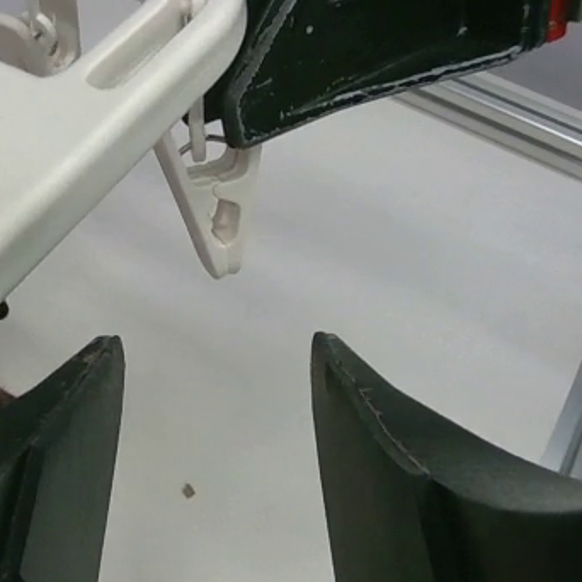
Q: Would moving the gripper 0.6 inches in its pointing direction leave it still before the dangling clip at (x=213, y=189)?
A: Yes
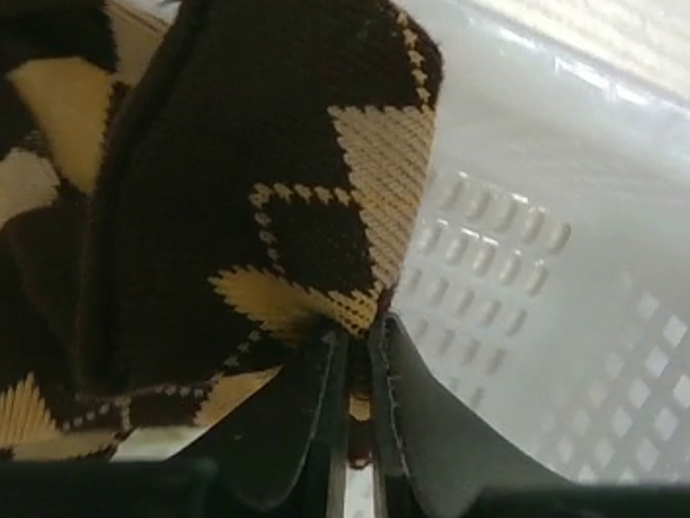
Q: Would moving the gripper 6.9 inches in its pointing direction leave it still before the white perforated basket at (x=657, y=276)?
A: No
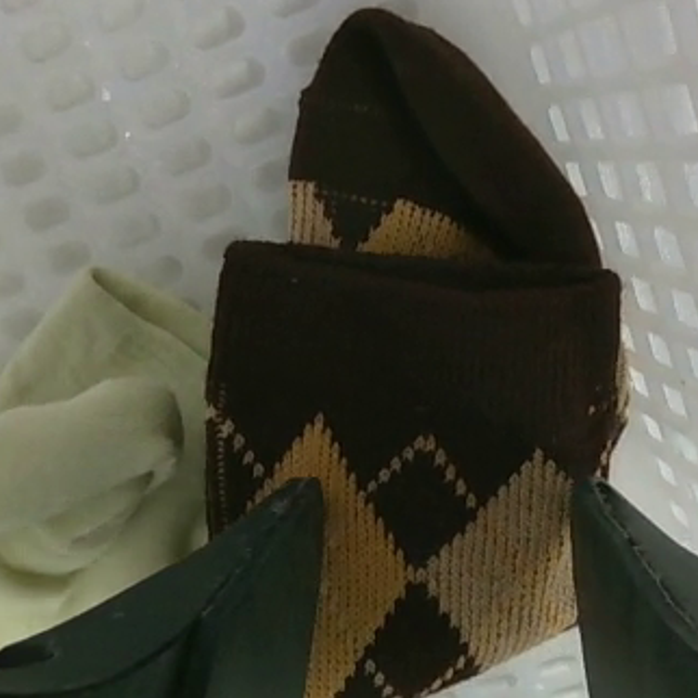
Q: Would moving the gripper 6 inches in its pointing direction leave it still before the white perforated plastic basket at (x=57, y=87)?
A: No
